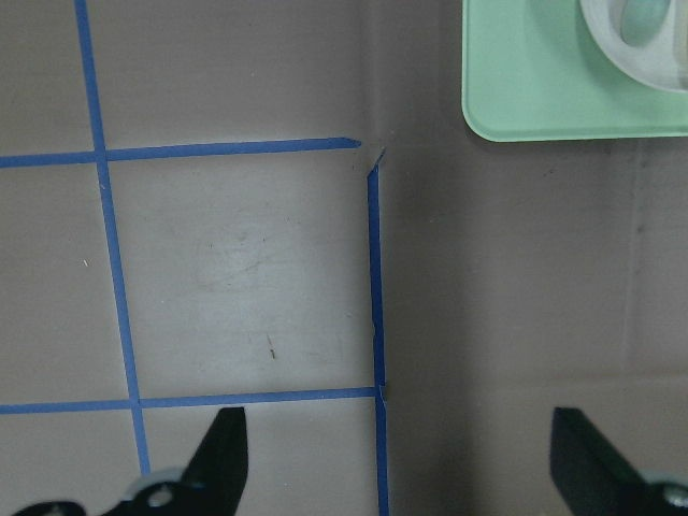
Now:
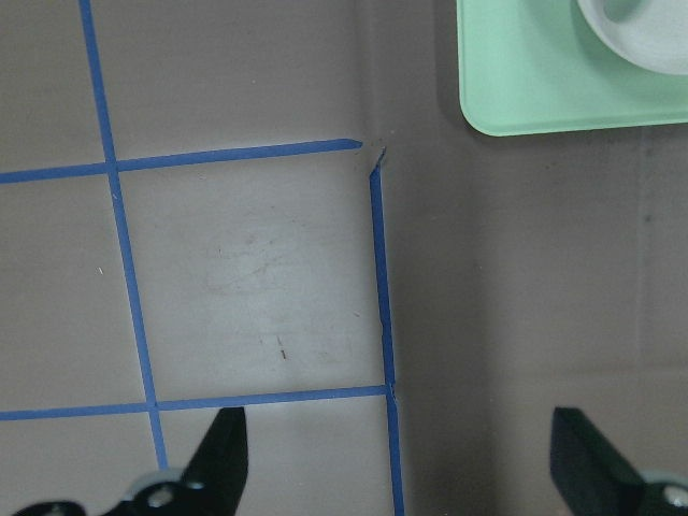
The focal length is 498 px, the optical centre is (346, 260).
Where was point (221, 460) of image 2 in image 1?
on the gripper
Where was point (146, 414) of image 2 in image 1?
[128, 411]
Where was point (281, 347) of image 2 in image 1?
[270, 347]
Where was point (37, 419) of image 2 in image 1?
[13, 414]
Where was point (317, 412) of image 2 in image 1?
[305, 412]
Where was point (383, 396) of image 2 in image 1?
[372, 397]
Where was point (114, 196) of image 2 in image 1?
[102, 186]
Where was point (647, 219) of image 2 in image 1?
[639, 230]
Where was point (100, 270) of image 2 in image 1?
[85, 262]
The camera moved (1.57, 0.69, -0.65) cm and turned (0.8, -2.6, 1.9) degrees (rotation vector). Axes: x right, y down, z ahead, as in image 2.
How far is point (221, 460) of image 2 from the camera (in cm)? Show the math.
Match in image 1: it moves with the camera, so can't triangulate
Estimated depth ≈ 12.3 cm
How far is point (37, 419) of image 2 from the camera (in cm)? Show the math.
Match in image 1: (13, 414)
Lens distortion: small
Corrected for the turn = (13, 414) rotated by (-0.8, 2.6, -1.9) degrees = (49, 428)
Parallax in x = 49 - 37 = 12 px
Pixels from centre = 49 - 346 = -297 px
Depth = (focal length · move right - pixels from centre · move ahead) / parallax = (498 · 1.57 - (-297) · (-0.65)) / 12 = (781.86 - 193.05) / 12 = 588.81 / 12 = 49.1 cm
